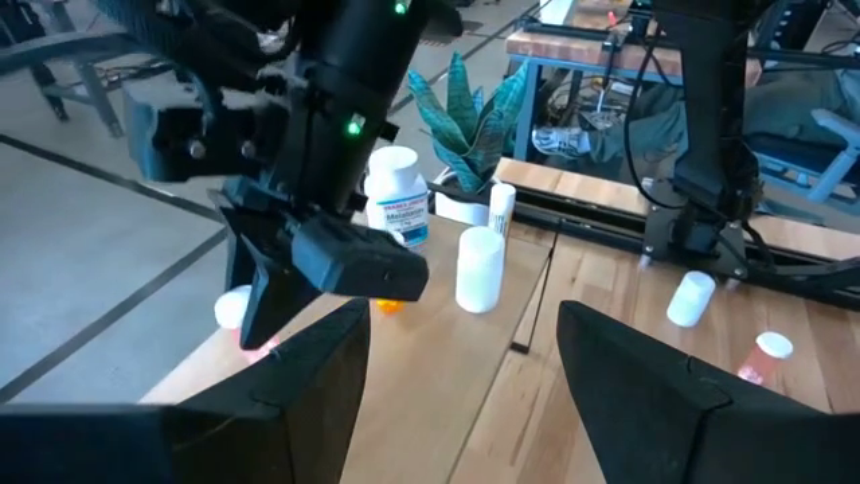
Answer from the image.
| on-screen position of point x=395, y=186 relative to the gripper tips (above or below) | above |
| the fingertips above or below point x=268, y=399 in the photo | above |
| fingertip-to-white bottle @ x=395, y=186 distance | 255 millimeters |
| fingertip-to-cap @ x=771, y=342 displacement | 318 millimeters to the right; 175 millimeters down; 266 millimeters forward |
